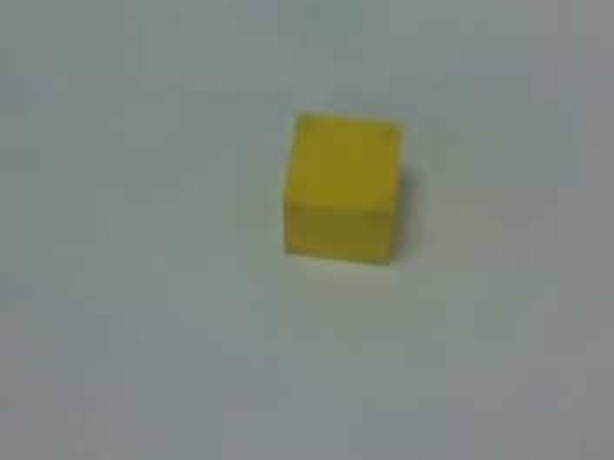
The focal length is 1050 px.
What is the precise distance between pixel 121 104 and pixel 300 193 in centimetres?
11.2

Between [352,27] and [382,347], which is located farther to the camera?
[352,27]

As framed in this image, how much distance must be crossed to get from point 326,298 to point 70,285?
0.095m

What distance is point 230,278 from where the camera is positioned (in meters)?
0.392

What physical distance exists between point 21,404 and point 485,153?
0.664ft

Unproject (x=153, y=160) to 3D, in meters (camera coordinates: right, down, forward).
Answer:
(-0.063, -0.028, 0.425)

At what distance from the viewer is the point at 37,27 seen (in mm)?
469

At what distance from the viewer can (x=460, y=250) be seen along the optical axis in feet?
1.311

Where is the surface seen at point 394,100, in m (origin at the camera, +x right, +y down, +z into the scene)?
(0.037, -0.054, 0.442)

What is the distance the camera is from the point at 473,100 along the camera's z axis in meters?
0.442

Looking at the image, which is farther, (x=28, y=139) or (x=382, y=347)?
(x=28, y=139)

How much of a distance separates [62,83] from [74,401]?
0.499ft

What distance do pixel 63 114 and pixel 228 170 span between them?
3.06 inches

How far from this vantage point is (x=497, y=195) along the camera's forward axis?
41.4 centimetres

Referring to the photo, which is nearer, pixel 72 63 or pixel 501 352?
pixel 501 352

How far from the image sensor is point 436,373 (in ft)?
1.217

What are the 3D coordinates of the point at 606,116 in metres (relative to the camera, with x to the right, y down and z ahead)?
(0.120, -0.046, 0.437)

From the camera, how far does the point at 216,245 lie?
401 millimetres

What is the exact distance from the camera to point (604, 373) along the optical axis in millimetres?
371

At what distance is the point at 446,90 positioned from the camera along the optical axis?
446mm

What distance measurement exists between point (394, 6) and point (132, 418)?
0.224 meters
